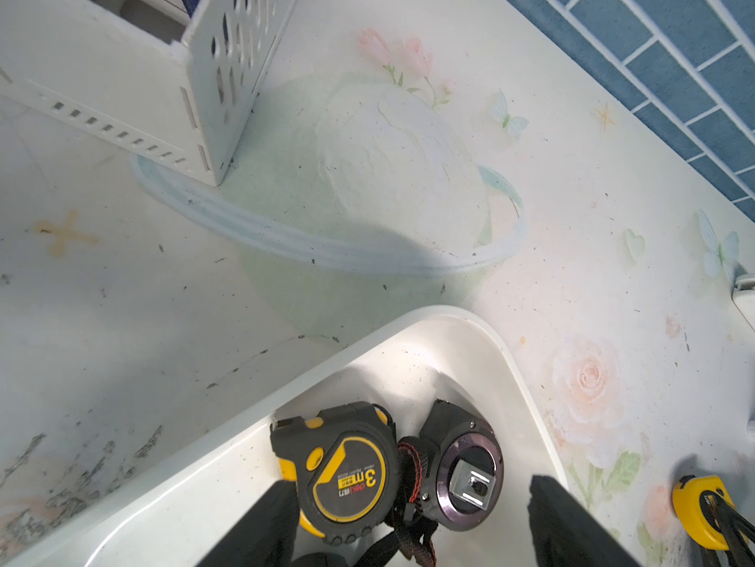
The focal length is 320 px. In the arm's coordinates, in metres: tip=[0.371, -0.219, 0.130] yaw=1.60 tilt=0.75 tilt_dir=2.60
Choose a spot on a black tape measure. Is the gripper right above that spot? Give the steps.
Black tape measure: pixel (336, 450)
Going straight down, the gripper lands at: (342, 424)
Offset right in the image ≈ -0.003 m
Offset up in the image ≈ -0.011 m
Image right, in the arm's axes = (cos(yaw), sin(yaw)) = (cos(1.60), sin(1.60)) = (-0.029, 1.000)
Image up, in the arm's axes = (-sin(yaw), cos(yaw)) = (-1.000, -0.029)
Move = offset right × image right + offset up × image up = -0.003 × (-0.029, 1.000) + (-0.011) × (-1.000, -0.029) = (0.011, -0.003) m
Goal = tip + move = (0.371, -0.219) + (0.011, -0.003) = (0.382, -0.222) m
Distance to move = √(0.011² + (-0.003)²) = 0.011 m
Lined up (within 0.02 m)? 0.011 < 0.02, so yes
